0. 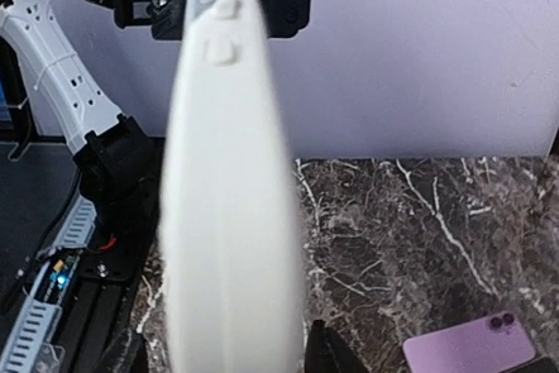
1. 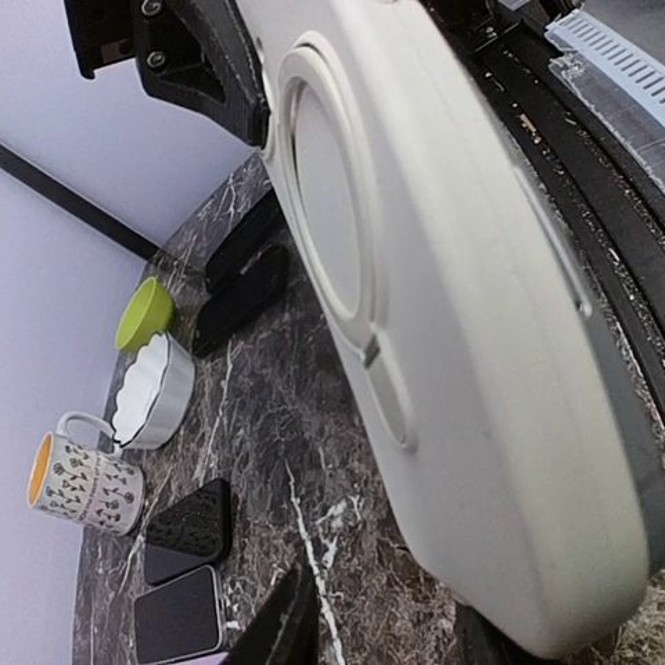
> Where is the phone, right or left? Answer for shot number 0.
right
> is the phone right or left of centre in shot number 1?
left
